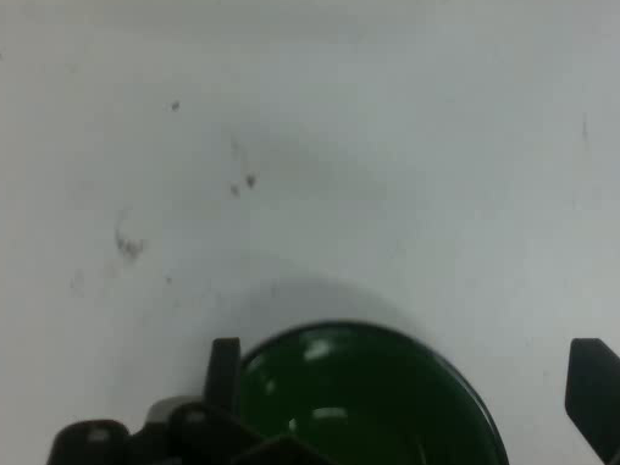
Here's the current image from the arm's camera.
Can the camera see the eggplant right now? nope
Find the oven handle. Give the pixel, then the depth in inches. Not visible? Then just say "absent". absent
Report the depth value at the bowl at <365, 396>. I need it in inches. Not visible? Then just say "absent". 15.4 inches
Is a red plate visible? nope
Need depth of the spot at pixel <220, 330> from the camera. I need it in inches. 16.2 inches
